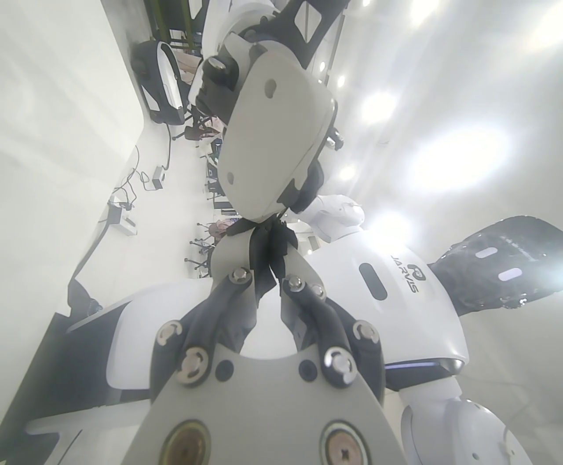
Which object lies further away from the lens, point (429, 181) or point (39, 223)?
Point (429, 181)
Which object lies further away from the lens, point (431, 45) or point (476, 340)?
Point (431, 45)
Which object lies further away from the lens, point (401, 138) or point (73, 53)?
Point (401, 138)
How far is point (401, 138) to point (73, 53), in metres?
About 7.01 meters
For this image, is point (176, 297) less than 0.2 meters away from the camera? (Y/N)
N
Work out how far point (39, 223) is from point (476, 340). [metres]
About 5.54 meters
